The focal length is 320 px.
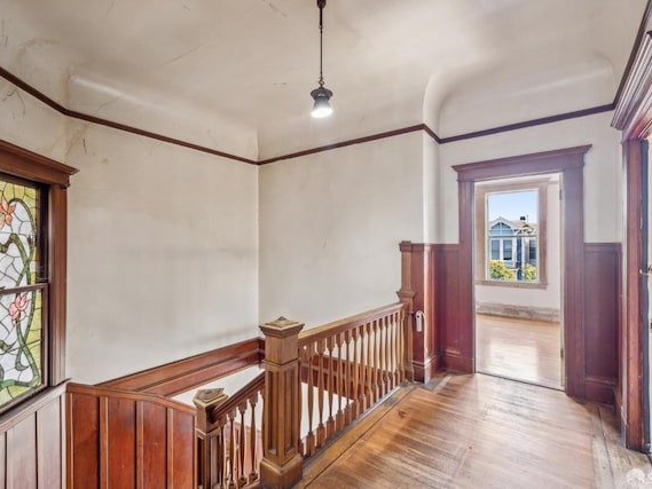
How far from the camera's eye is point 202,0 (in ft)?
7.18

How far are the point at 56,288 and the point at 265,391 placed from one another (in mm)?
2115

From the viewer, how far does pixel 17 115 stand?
238 cm

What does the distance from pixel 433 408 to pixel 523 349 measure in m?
2.18

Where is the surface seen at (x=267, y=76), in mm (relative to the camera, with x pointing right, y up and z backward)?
(-570, 1661, -3179)

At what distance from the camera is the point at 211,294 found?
414 cm

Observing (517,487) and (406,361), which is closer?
(517,487)

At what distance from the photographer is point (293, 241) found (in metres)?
4.35

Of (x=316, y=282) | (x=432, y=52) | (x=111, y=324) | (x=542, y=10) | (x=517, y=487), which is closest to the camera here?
(x=517, y=487)

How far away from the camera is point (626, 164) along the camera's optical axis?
2.18m

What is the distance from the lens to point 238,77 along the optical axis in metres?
3.20

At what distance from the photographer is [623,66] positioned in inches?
91.9

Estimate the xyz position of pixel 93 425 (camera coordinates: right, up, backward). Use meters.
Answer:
(-2.00, -1.56, -2.83)

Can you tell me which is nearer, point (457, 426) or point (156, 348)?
point (457, 426)

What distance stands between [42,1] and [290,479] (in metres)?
3.42

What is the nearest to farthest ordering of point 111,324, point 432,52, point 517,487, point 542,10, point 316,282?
point 517,487 < point 542,10 < point 432,52 < point 111,324 < point 316,282

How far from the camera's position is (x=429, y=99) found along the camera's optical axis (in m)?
3.27

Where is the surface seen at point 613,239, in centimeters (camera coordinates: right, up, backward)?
(251, 4, -270)

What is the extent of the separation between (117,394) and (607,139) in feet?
16.0

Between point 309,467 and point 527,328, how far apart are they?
4.70 meters

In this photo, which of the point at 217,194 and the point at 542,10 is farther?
the point at 217,194

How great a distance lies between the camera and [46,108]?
2.72 meters

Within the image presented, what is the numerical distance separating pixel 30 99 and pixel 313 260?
2.96 m
